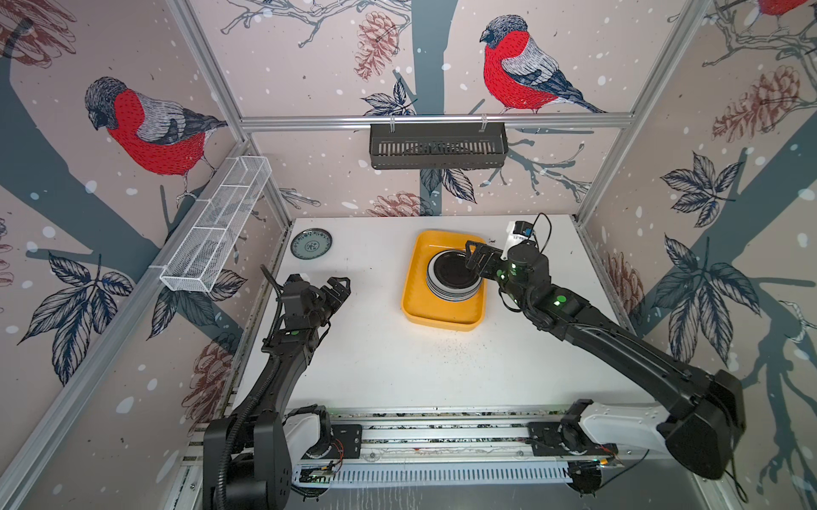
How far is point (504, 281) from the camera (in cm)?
63.3
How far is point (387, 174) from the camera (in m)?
1.133
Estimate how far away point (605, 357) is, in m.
0.491
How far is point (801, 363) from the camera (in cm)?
53.7
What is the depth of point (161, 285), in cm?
63.2
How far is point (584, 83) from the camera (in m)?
0.890
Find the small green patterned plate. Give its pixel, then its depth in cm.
(312, 243), 115.0 cm
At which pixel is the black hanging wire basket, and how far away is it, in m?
(392, 145), 0.953 m
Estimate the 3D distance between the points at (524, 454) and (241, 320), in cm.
88.6
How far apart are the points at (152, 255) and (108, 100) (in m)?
0.303
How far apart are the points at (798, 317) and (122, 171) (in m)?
1.264
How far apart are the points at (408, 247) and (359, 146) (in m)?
0.385
